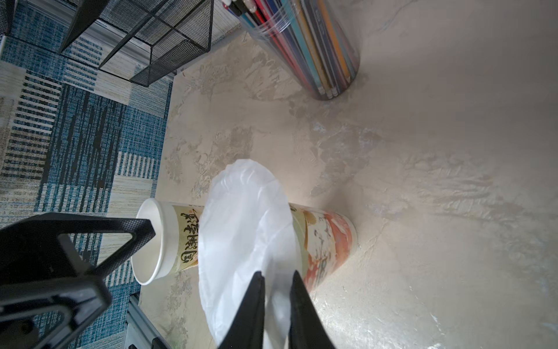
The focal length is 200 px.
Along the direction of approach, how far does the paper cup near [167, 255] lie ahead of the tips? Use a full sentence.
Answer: The remaining forward travel before the fingers are even with the paper cup near [167, 255] is 3.4 inches.
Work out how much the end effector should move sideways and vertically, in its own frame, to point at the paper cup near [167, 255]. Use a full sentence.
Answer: To center the paper cup near [167, 255] on the tool axis, the gripper moves 4.5 inches to the left and 3.0 inches down.
